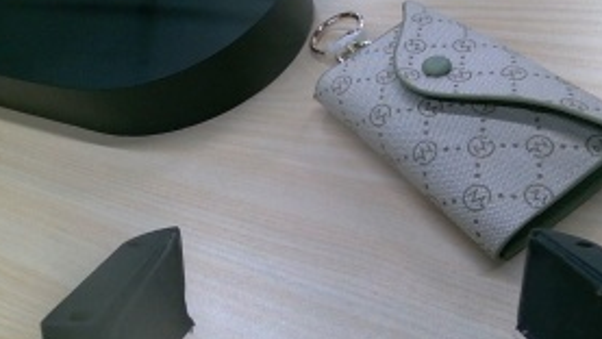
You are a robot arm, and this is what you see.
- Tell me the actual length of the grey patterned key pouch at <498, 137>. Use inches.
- It measures roughly 3.9 in.
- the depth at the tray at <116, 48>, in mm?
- About 270 mm from the camera.
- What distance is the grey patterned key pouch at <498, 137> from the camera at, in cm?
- About 15.4 cm from the camera.
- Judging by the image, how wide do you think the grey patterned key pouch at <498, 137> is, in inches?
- 2.4 in wide.
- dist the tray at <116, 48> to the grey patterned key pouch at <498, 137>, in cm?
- Around 22.0 cm, point to point.
